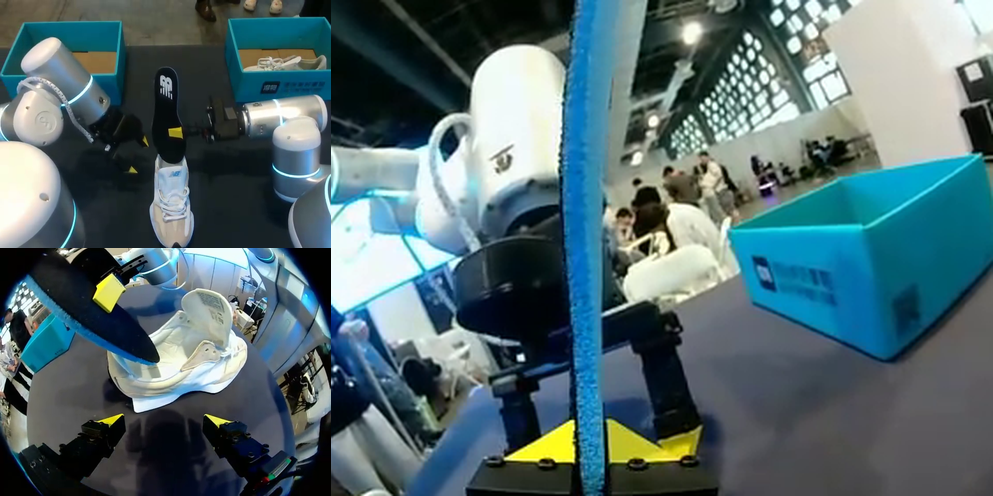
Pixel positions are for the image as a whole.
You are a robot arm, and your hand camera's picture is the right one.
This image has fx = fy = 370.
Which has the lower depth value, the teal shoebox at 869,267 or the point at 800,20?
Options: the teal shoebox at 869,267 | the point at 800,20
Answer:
the teal shoebox at 869,267
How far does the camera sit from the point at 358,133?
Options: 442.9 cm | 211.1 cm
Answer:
442.9 cm
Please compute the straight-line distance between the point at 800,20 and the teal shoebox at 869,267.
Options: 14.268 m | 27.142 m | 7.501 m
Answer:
7.501 m
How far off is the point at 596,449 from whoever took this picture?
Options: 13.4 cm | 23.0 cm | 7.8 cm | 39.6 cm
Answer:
7.8 cm
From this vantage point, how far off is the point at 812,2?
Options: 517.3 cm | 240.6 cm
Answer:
517.3 cm
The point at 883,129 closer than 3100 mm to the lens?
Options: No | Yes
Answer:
No
